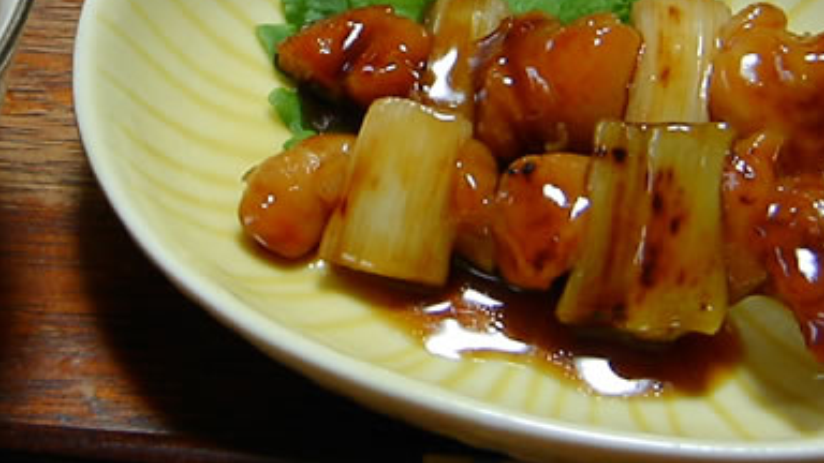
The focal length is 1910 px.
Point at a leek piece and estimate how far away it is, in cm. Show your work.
Pixel: (651, 232)
Edges: (636, 337), (668, 125)
Size in pixels = √((668 − 636)² + (337 − 125)²) = 214 px
True size ≈ 3.1 cm
Distance from the camera = focal length × true size ÷ size in pixels = 1910 × 3.1 ÷ 214 = 27.7 cm
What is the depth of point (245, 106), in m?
0.316
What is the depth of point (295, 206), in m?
0.289
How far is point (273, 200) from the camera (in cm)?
28.9
